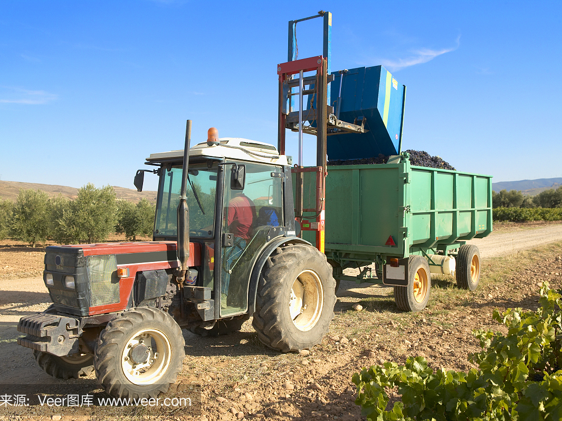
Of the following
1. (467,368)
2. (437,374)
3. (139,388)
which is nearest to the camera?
(437,374)

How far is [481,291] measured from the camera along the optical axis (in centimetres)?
850

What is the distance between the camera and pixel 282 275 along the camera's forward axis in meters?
4.63

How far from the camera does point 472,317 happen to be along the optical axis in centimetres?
645

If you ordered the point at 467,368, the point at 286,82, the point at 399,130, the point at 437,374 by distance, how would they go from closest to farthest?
the point at 437,374 → the point at 467,368 → the point at 286,82 → the point at 399,130

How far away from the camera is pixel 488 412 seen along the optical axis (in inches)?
96.4

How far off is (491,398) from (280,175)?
132 inches

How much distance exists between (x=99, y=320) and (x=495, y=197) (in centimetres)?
5357

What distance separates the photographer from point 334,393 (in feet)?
12.4

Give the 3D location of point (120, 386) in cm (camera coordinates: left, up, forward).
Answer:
(132, -145, 338)

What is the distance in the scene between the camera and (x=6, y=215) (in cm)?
1997

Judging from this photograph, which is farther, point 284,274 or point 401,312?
point 401,312

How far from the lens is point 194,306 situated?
4.45 m

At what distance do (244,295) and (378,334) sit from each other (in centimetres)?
214

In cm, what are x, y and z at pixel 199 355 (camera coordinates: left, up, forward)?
(97, -173, 490)

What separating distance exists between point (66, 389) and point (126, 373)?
37.1 inches

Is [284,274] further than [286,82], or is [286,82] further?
[286,82]

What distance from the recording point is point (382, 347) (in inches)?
199

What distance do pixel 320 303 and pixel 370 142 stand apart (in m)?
3.80

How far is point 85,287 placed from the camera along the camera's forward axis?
364cm

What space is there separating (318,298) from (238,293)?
4.05 feet

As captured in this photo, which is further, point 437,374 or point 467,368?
point 467,368

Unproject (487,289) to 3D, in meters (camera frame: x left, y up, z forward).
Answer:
(-4.33, -1.65, 8.73)
